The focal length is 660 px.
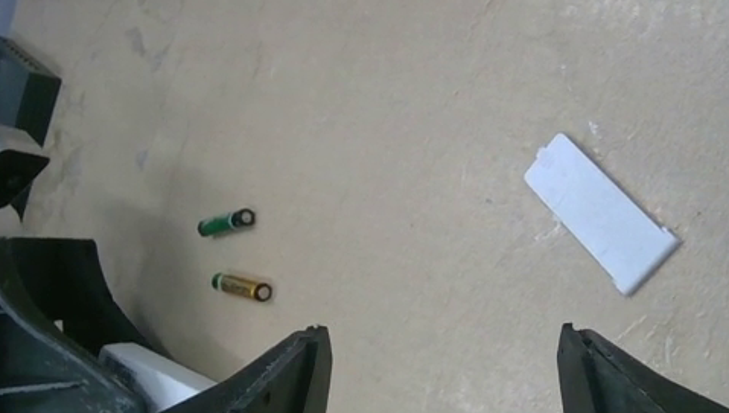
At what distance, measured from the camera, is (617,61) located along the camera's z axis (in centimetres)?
23.2

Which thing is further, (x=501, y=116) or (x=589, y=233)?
(x=501, y=116)

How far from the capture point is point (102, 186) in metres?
0.52

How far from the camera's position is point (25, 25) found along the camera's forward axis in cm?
68.6

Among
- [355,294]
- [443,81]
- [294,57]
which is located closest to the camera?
[443,81]

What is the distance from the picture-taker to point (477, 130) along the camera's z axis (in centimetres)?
27.5

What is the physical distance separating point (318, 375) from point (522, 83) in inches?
6.67

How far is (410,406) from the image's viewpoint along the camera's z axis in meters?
0.28

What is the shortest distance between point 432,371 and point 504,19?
15.0 cm

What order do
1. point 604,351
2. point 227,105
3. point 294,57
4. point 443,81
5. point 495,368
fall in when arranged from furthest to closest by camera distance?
point 227,105
point 294,57
point 443,81
point 495,368
point 604,351

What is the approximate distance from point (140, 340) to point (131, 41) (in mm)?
230

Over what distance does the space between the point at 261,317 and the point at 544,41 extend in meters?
0.21

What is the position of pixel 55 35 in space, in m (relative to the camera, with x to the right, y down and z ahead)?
(-0.272, -0.152, 0.627)

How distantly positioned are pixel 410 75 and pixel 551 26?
7.5cm

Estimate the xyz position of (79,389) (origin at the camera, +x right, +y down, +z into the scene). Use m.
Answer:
(-0.139, 0.090, 0.347)

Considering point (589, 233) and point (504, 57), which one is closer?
point (589, 233)

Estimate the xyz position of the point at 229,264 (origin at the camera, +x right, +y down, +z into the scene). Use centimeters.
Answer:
(-7.6, 3.3, 39.2)

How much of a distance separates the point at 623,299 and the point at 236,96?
26.6cm

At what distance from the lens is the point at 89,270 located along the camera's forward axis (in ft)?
1.38

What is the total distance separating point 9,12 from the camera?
2.403ft

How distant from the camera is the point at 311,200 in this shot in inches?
13.61

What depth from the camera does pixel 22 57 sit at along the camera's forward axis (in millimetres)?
645

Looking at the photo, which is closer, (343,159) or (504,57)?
(504,57)
